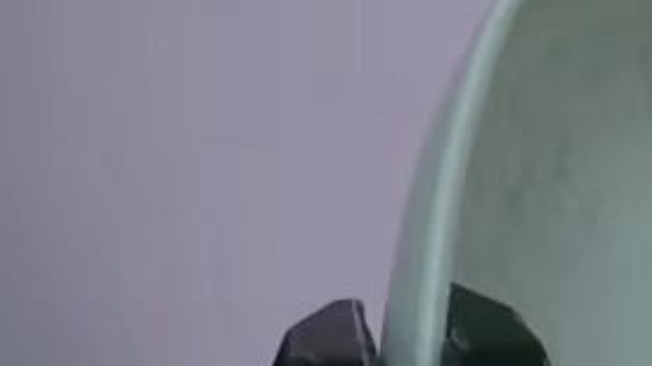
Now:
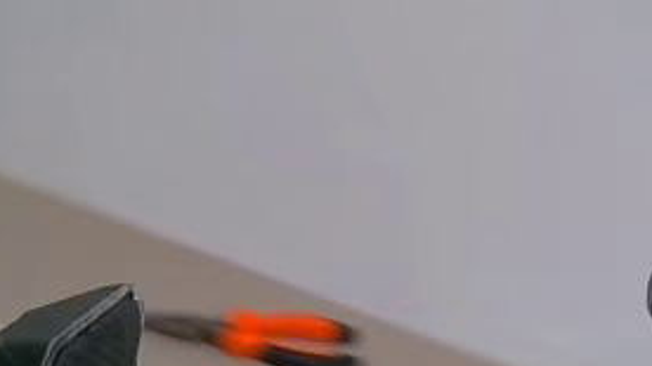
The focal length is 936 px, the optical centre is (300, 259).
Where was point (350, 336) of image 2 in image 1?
out of view
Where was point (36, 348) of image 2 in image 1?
on the gripper
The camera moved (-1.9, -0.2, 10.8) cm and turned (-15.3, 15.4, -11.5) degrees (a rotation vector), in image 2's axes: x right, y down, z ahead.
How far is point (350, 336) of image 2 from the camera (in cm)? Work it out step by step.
In image 1: out of view, so can't triangulate
Depth ~ 67.4 cm
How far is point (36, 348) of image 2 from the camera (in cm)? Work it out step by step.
In image 1: it moves with the camera, so can't triangulate
Depth ~ 7.5 cm
